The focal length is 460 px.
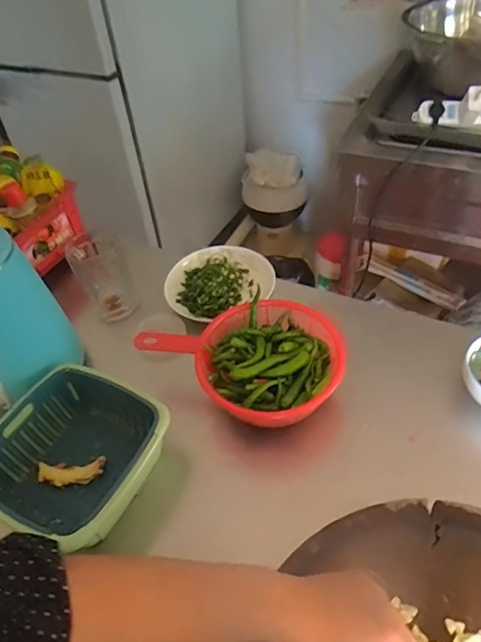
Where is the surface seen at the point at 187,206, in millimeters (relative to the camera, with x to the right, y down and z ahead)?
(-200, -433, 1756)

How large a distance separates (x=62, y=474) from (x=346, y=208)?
975 mm

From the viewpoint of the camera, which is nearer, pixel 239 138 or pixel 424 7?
pixel 424 7

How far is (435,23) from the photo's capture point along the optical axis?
1189 mm

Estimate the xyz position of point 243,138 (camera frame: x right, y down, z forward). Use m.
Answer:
(0.012, -0.734, 1.869)

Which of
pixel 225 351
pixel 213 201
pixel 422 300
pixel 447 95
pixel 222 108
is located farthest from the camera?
pixel 213 201

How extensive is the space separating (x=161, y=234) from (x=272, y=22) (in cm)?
80.1

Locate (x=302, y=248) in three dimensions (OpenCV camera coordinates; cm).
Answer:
(28.8, -33.6, 216.3)

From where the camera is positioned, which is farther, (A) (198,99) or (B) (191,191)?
(B) (191,191)

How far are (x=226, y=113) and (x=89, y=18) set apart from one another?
27.75 inches

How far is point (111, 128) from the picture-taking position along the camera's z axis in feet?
4.265

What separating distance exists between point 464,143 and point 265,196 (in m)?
0.813

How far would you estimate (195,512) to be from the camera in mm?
572

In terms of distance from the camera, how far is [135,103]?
133.5 centimetres

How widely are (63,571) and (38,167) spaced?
2.335 ft

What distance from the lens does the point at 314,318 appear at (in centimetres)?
64.5

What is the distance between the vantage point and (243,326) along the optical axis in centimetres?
65.1

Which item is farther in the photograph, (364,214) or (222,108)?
(222,108)

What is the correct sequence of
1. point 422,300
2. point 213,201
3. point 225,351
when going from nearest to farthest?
point 225,351
point 422,300
point 213,201

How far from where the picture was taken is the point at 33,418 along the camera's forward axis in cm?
59.0

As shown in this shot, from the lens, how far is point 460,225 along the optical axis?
1.694 metres

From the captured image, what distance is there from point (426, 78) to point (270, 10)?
2.082 feet

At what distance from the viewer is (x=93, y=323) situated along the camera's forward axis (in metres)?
0.823
